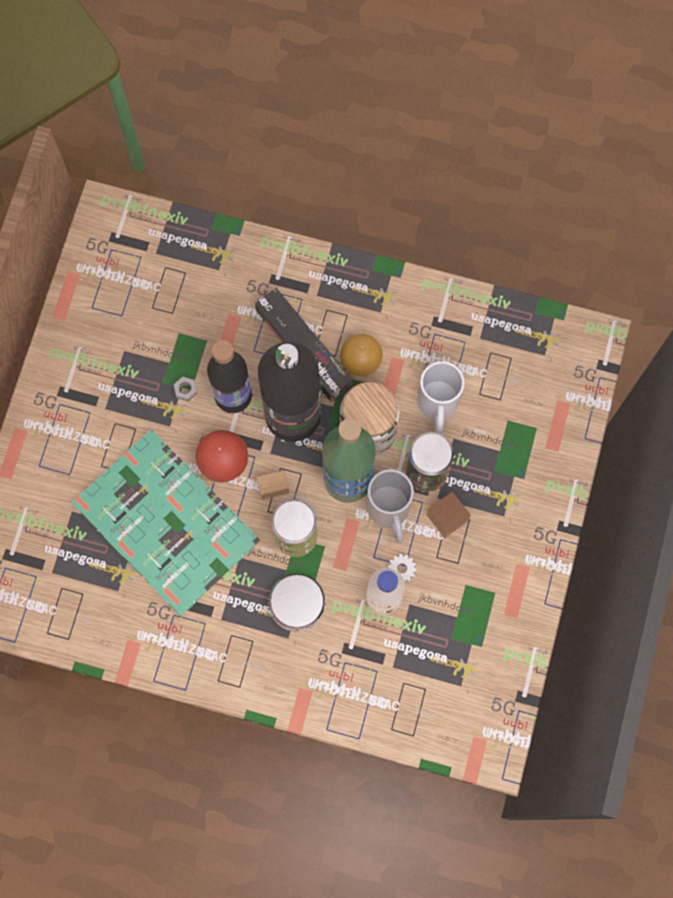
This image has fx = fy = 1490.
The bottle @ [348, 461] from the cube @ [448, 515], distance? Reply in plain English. The distance separating the bottle @ [348, 461] and the cube @ [448, 515] is roughly 0.8 feet.
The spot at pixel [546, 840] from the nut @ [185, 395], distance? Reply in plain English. The distance separating the spot at pixel [546, 840] and the nut @ [185, 395] is roughly 4.2 feet.
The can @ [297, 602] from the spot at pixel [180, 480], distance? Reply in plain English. The distance separating the can @ [297, 602] and the spot at pixel [180, 480] is roughly 0.9 feet.
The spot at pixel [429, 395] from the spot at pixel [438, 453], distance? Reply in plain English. The distance separating the spot at pixel [429, 395] and the spot at pixel [438, 453] is roughly 0.6 feet.
